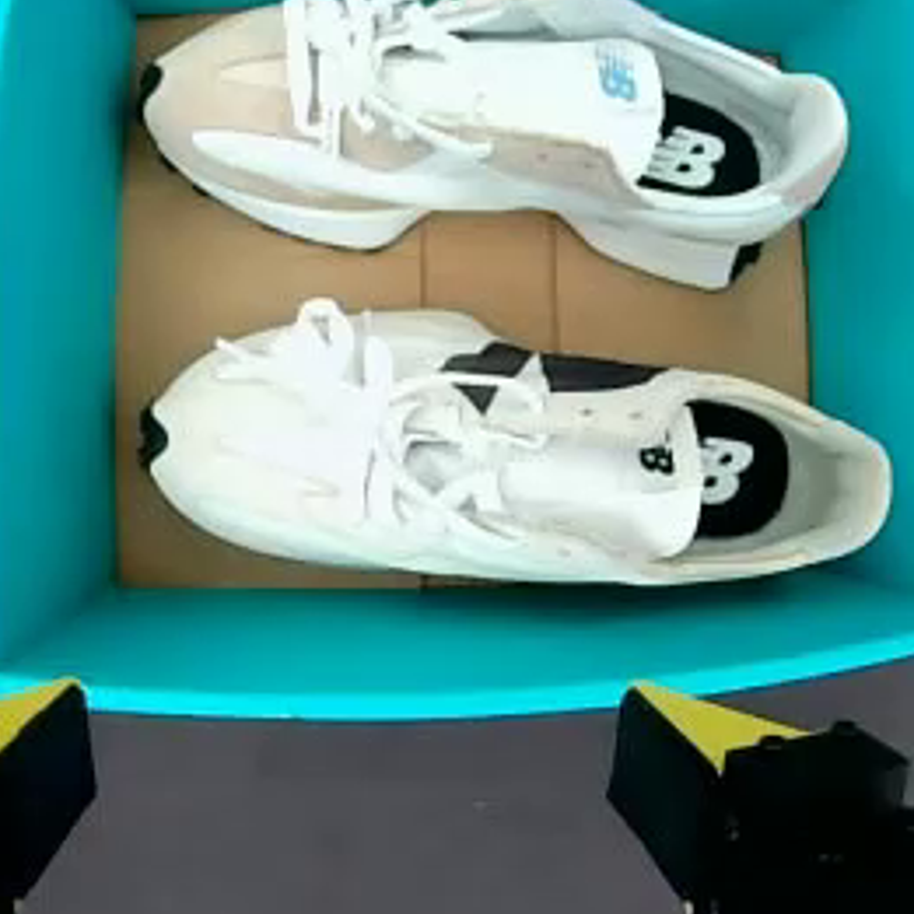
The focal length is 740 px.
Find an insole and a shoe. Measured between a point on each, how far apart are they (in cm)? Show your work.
Insole: at (705, 159), depth ≈ 28.7 cm
Shoe: at (418, 442), depth ≈ 25.4 cm
Offset across the image ≈ 18.3 cm
Depth offset = 28.7 − 25.4 = 3.3 cm
Distance = √(offset across the image² + depth offset²) = √(18.3² + 3.3²) = 18.6 cm
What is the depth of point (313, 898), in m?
0.343
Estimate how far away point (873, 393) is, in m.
0.283
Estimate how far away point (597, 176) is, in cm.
22.4
